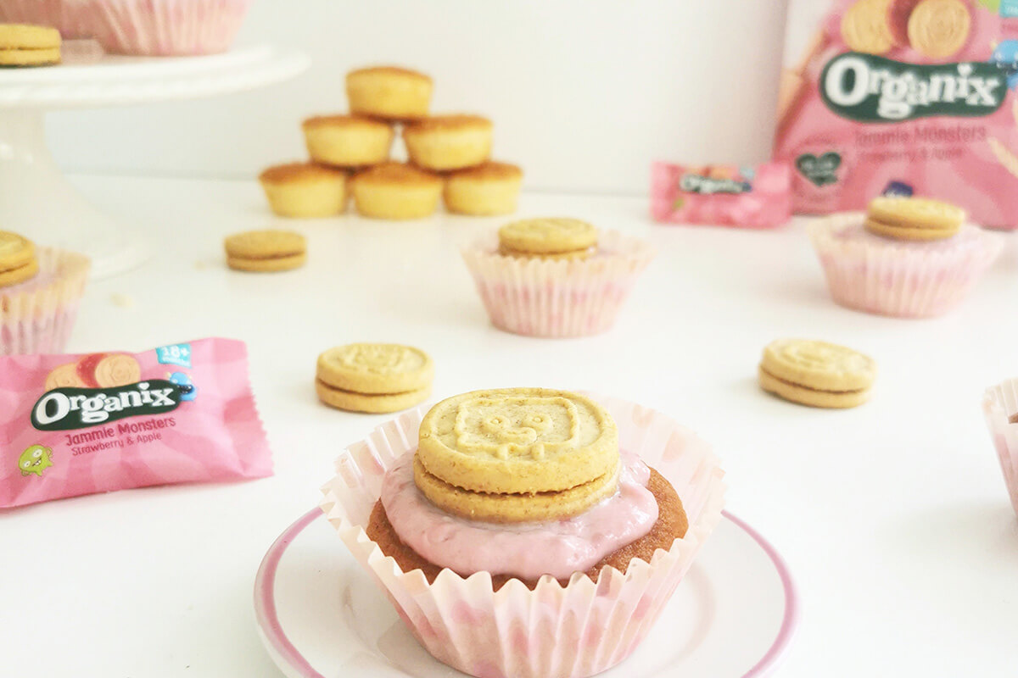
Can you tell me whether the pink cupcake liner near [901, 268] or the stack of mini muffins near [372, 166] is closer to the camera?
pink cupcake liner
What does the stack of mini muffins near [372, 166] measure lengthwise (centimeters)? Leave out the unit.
11
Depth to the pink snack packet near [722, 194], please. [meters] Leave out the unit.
0.63
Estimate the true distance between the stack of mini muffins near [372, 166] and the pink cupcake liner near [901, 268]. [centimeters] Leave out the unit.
25
